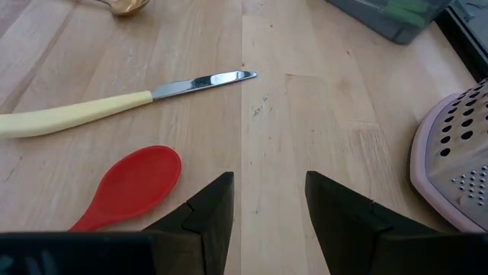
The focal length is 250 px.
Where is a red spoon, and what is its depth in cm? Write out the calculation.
Pixel: (139, 179)
Edge pixels: (107, 171), (140, 215)
Size in pixels = sqrt((140 - 107)**2 + (215 - 171)**2) = 55 px
True size ~ 3.9 cm
Depth = focal length * true size / size in pixels = 250 * 3.9 / 55 = 17.7 cm
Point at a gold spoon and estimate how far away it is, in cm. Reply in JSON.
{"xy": [120, 11], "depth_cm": 26.7}
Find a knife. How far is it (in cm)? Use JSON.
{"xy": [34, 123], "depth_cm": 18.2}
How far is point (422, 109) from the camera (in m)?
0.270
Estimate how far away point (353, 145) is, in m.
0.230
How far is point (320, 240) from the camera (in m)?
0.090
